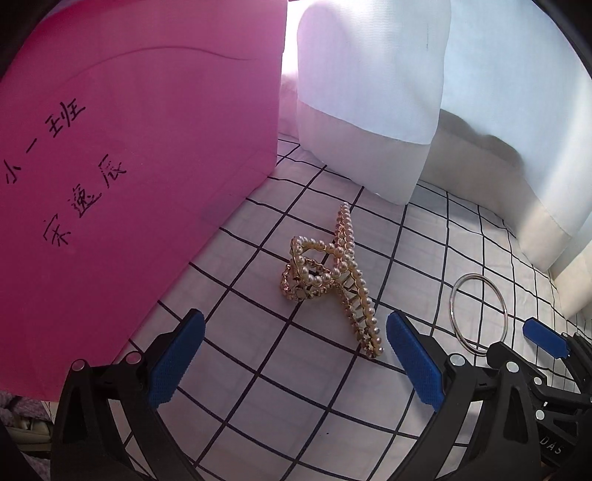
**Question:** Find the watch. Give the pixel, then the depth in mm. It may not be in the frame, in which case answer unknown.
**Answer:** unknown

**Question:** Where in the image do you see a pink tub, and how far from the camera (in mm)? It may not be in the frame, in which case answer unknown.
**Answer:** (122, 155), 68mm

